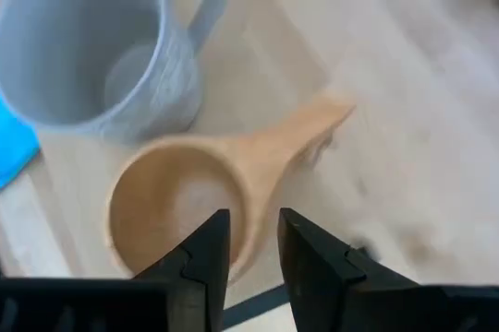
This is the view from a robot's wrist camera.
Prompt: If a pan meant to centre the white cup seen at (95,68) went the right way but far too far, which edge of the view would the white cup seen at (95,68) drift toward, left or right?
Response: right

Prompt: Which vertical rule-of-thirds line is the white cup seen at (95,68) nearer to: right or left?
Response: left

